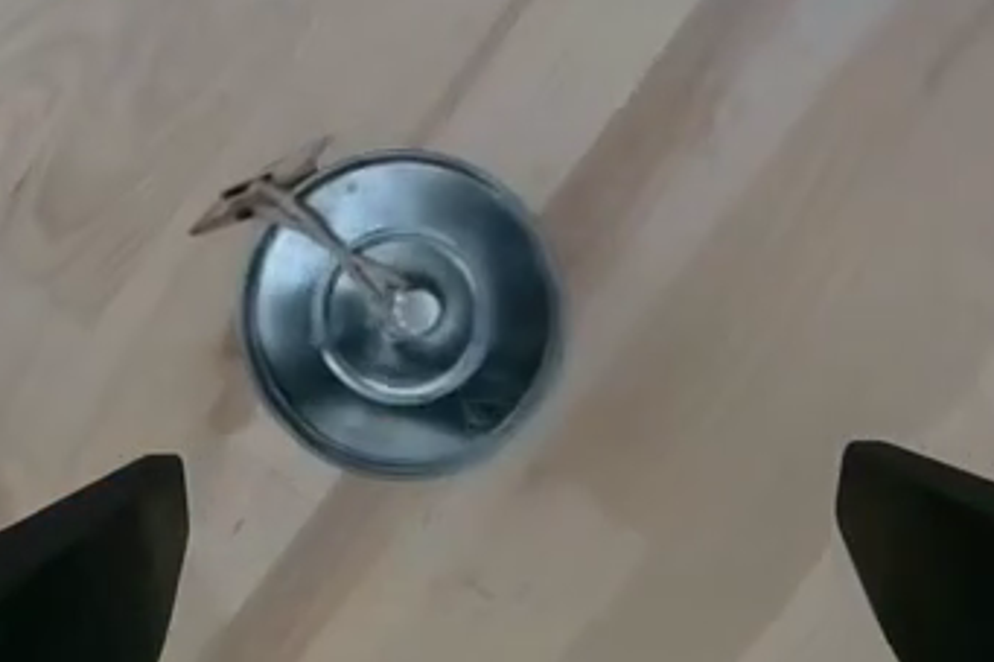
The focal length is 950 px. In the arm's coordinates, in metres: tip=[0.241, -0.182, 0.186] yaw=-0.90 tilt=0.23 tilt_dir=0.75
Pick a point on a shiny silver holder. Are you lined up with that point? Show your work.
Shiny silver holder: pixel (400, 290)
Spot straight below the gripper: (474, 341)
Gap right in the image ≈ -0.017 m
Gap up in the image ≈ 0.012 m
Image right, in the arm's axes = (cos(yaw), sin(yaw)) = (cos(-0.90), sin(-0.90)) = (0.622, -0.783)
Image up, in the arm's axes = (-sin(yaw), cos(yaw)) = (0.783, 0.622)
Move = gap right × image right + gap up × image up = -0.017 × (0.622, -0.783) + 0.012 × (0.783, 0.622) = (-0.001, 0.021) m
Goal = tip + move = (0.241, -0.182) + (-0.001, 0.021) = (0.240, -0.161) m
Distance to move = √((-0.001)² + 0.021²) = 0.021 m
Lined up (within 0.02 m)? 0.021 ≥ 0.02, so no
